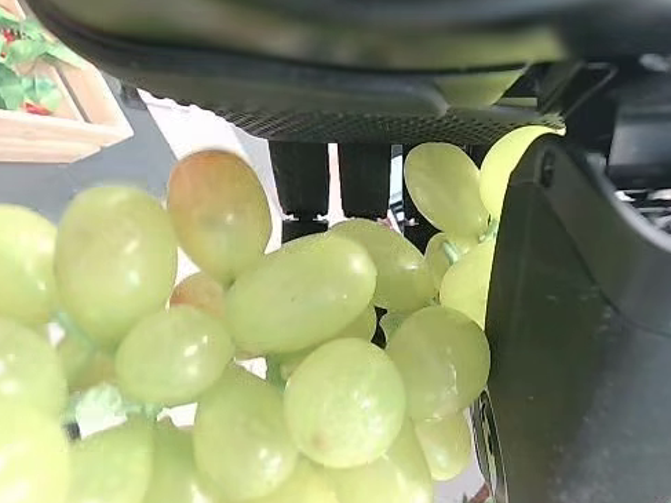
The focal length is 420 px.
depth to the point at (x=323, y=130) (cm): 8.9
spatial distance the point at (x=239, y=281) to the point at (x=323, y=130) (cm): 3.6
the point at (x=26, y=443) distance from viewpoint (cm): 7.2
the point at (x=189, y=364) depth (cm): 8.4
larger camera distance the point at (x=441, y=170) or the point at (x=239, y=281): point at (x=441, y=170)
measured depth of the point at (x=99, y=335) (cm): 9.3
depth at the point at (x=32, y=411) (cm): 7.8
